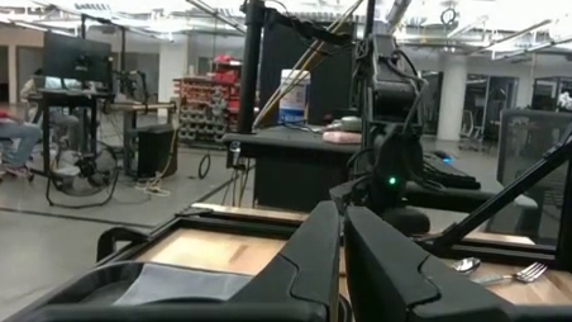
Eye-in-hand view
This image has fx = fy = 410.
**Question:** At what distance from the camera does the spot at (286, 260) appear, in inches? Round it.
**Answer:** 3

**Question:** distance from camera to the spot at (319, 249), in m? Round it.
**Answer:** 0.08

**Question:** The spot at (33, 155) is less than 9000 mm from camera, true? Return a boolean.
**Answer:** True

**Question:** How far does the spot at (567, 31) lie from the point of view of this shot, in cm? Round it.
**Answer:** 428

